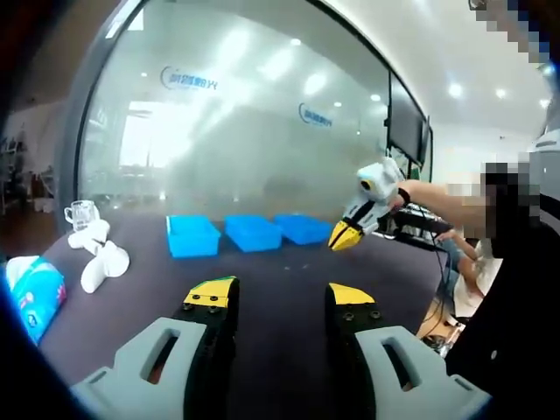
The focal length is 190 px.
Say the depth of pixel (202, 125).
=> About 59.2 cm.
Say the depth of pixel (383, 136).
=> About 134.9 cm.
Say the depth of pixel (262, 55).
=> About 64.1 cm.
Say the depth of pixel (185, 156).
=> About 58.1 cm.
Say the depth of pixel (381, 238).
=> About 72.2 cm.
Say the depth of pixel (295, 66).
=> About 74.8 cm.
